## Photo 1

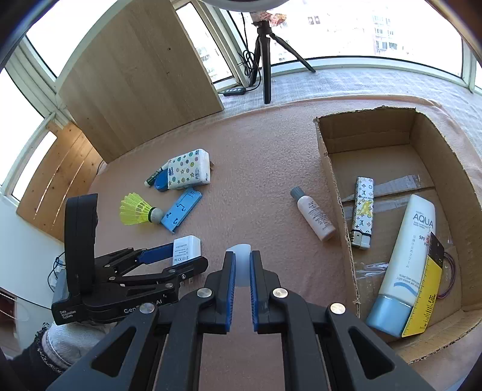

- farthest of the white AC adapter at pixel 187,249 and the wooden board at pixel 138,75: the wooden board
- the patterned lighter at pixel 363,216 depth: 6.5 inches
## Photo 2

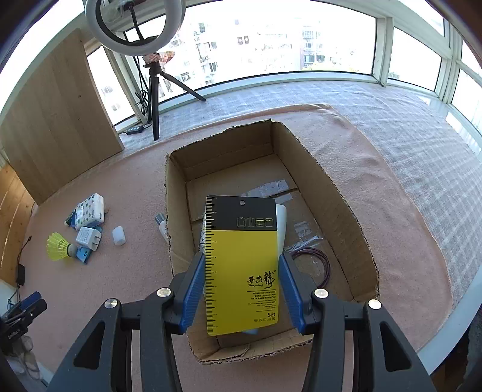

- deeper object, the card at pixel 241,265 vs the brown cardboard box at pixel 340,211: the brown cardboard box
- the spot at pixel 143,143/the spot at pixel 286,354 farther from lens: the spot at pixel 143,143
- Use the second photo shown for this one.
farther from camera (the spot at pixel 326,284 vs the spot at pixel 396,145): the spot at pixel 396,145
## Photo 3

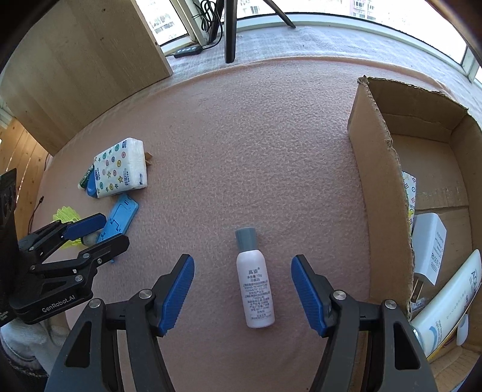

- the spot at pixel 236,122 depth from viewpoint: 7.0 inches
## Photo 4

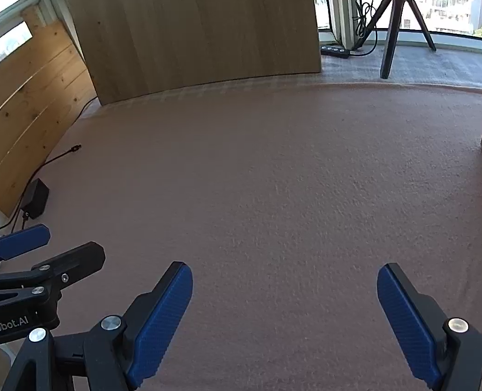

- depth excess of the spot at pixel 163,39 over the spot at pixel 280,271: 9.4 inches
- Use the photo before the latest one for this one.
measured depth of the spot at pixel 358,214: 5.0 inches
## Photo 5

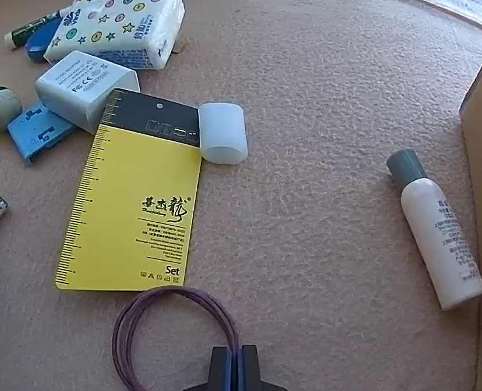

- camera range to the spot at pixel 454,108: 7.5 inches
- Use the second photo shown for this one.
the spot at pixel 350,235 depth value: 6.2 inches
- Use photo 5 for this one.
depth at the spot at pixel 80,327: 5.0 inches
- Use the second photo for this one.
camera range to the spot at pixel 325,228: 8.0 inches
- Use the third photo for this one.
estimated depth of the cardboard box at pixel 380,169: 3.6 inches
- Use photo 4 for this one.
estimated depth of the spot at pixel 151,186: 15.4 inches
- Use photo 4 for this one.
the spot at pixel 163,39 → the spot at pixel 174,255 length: 17.1 inches
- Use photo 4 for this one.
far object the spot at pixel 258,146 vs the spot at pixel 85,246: the spot at pixel 258,146
